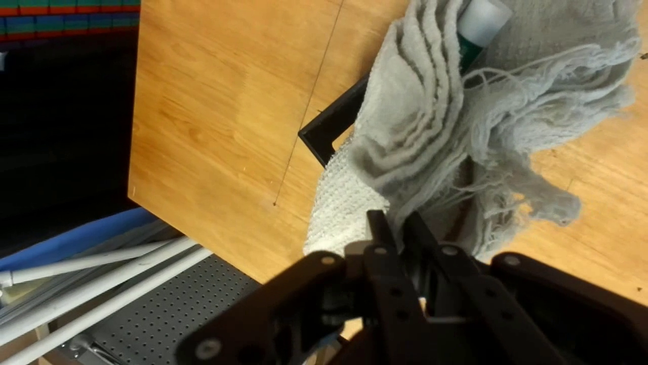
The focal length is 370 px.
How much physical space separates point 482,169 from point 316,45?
10.02 inches

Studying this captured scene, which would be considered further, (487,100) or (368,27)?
(368,27)

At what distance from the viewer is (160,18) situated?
0.423m

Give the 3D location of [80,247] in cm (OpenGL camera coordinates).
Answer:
(-76.7, -19.6, -116.0)

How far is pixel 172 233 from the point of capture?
4.367 feet

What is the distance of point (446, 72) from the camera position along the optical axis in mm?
154

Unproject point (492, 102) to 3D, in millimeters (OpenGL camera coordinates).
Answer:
(67, 33, -149)

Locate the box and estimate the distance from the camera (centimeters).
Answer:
(324, 127), 26.6 centimeters

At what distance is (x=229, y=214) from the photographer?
0.523m

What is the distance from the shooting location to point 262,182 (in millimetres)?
471

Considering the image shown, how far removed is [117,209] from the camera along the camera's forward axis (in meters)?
0.757

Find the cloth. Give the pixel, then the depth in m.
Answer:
(410, 102), 0.162 m

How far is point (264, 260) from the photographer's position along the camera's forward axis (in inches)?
21.07

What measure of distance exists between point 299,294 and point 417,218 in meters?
0.071

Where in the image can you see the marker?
(481,25)

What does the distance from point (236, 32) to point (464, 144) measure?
0.318 m

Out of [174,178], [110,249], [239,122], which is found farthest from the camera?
[110,249]

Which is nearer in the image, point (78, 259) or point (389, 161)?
point (389, 161)

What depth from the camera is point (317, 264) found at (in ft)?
0.384

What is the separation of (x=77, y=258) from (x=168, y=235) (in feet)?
0.929
